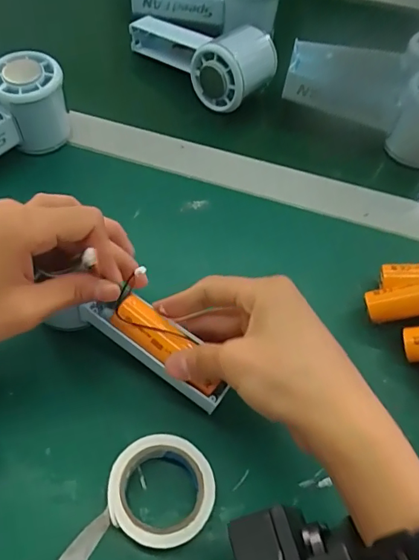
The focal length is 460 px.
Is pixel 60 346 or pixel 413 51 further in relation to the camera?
pixel 413 51

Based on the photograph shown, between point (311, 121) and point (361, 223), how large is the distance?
0.122 metres

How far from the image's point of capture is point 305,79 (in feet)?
1.393

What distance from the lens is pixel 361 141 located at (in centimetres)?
43.9

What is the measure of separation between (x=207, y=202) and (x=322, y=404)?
22.3cm

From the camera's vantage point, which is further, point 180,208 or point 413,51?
point 413,51

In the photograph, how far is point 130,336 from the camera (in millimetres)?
262

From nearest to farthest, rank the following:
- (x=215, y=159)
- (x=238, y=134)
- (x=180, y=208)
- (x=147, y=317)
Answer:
(x=147, y=317)
(x=180, y=208)
(x=215, y=159)
(x=238, y=134)

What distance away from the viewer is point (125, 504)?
0.758 ft

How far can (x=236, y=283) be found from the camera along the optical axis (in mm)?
250

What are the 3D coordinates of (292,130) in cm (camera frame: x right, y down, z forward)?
(7.7, -14.0, 45.3)

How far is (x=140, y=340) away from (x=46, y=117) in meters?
0.213

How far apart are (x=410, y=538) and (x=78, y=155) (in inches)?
13.98

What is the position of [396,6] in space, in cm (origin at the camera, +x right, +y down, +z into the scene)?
(20.6, -30.4, 55.3)

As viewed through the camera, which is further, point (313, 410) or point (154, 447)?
point (154, 447)

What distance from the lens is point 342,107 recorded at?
426 mm

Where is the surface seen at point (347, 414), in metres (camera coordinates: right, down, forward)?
(0.053, 0.052, 0.183)

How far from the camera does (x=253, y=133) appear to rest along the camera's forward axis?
46.9 centimetres

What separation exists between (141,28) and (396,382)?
0.409 m

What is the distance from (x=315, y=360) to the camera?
19.6 centimetres

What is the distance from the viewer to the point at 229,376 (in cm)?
21.6

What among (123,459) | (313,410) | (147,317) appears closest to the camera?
(313,410)

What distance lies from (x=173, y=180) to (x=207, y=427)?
20.1 cm
